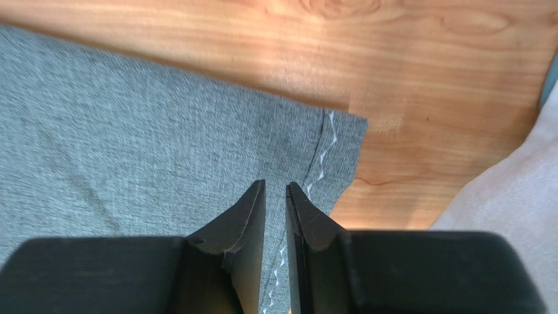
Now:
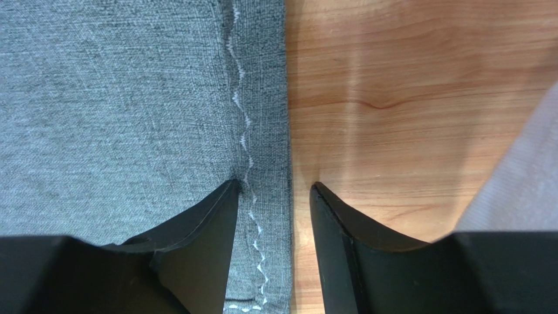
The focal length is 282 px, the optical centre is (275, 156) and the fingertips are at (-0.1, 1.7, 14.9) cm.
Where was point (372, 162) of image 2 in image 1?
[363, 217]
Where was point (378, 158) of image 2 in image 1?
[367, 215]
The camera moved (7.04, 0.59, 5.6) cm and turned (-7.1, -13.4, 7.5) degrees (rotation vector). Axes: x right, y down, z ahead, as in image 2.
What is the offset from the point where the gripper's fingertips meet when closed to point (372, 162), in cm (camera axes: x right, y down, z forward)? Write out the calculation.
In image 1: (363, 217)
Lens distortion: small
With the camera's turn undone = (363, 217) rotated by (7.1, 13.4, -7.5) degrees = (446, 168)
Disparity in x = 446 - 372 = 74 px
Pixels from centre = 446 - 275 = 171 px
Depth = (focal length · move right - pixels from centre · move ahead) / disparity = (282 · 7.04 - 171 · 5.6) / 74 = (1985.28 - 957.6) / 74 = 1027.68 / 74 = 13.9 cm
Right of the camera = (x - centre x) · depth / focal length = (372 - 275) · 13.9 / 282 = 4.8 cm
Down from the camera = (y - centre y) · depth / focal length = (162 - 156) · 13.9 / 282 = 0.3 cm
From the fingertips = (right, down, depth) - fingertips = (4.8, 0.3, 13.9) - (-0.1, 1.7, 14.9) = (4.9, -1.4, -1.0) cm
Between the fingers? maybe
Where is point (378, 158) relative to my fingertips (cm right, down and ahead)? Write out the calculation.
In image 1: (367, 215)
Lens distortion: small
With the camera's turn undone = (367, 215) rotated by (7.1, 13.4, -7.5) degrees = (451, 166)
Disparity in x = 451 - 378 = 73 px
Pixels from centre = 451 - 275 = 176 px
Depth = (focal length · move right - pixels from centre · move ahead) / disparity = (282 · 7.04 - 176 · 5.6) / 73 = (1985.28 - 985.6) / 73 = 999.68 / 73 = 13.7 cm
Right of the camera = (x - centre x) · depth / focal length = (378 - 275) · 13.7 / 282 = 5.0 cm
Down from the camera = (y - centre y) · depth / focal length = (158 - 156) · 13.7 / 282 = 0.1 cm
From the fingertips = (right, down, depth) - fingertips = (5.0, 0.1, 13.7) - (-0.1, 1.7, 14.9) = (5.1, -1.6, -1.2) cm
Between the fingers? no
